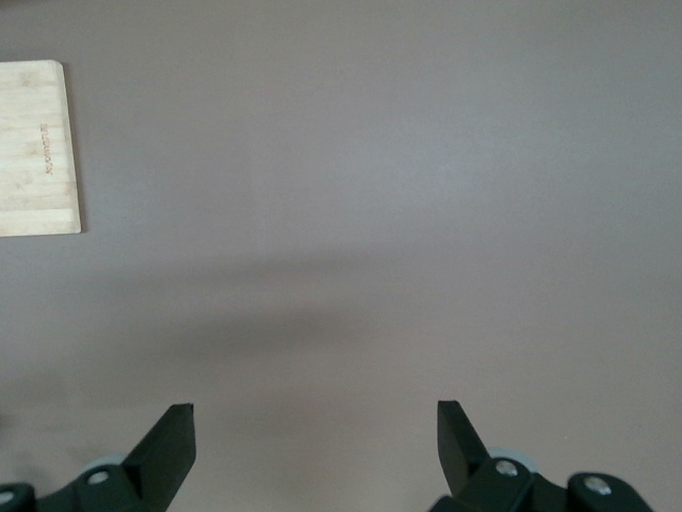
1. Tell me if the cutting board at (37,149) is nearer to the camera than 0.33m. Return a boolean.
false
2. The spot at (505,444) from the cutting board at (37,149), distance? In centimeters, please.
80.7cm
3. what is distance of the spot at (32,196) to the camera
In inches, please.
23.2in
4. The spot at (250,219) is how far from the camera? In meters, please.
0.593m
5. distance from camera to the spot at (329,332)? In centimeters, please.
60.8cm
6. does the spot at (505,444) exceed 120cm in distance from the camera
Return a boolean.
false
